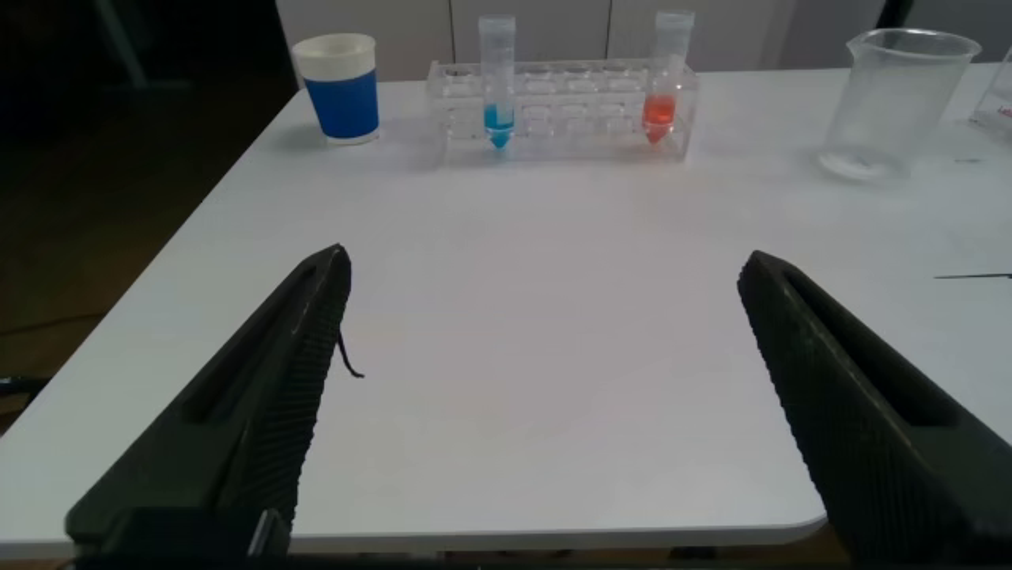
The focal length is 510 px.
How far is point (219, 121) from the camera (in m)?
2.558
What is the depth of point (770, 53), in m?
1.066
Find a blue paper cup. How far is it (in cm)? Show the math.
Location: (336, 57)
Opposite edges: (332, 35), (339, 143)
Size in pixels = sqrt((339 - 332)**2 + (143 - 35)**2) = 108 px
Actual size ~ 10.7 cm
Distance = focal length * actual size / size in pixels = 510 * 10.7 / 108 = 50.5 cm
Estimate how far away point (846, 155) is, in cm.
44.4
